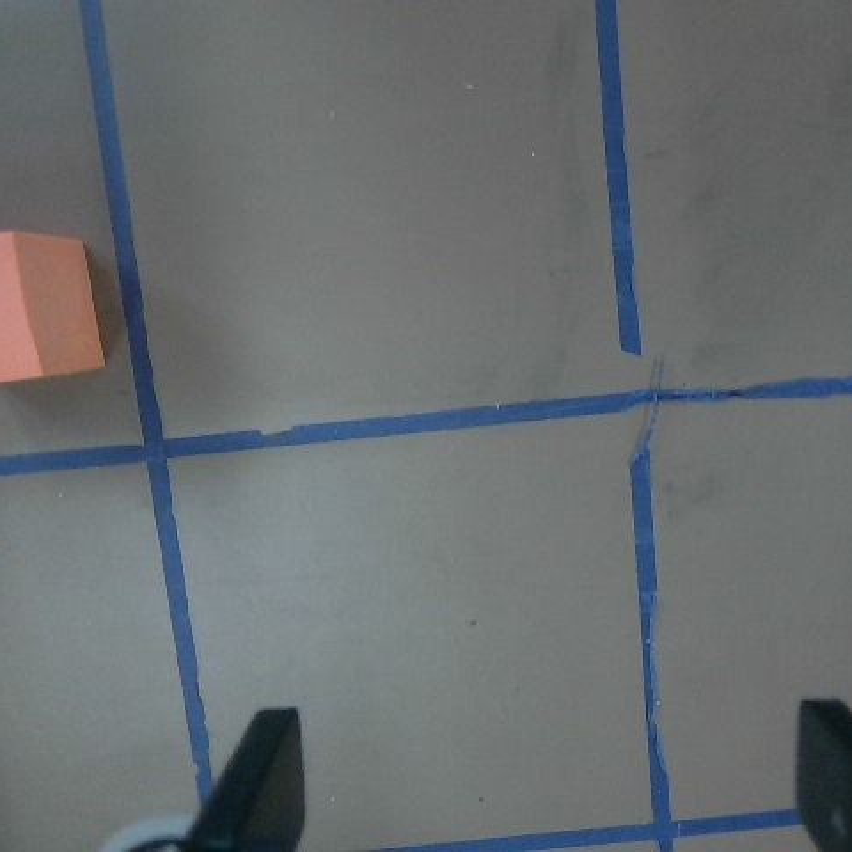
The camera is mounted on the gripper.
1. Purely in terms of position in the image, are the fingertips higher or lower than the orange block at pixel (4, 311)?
lower
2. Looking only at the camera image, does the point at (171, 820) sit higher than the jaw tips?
no
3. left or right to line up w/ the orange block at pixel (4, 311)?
left
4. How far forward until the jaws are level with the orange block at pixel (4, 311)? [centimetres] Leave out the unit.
19.5
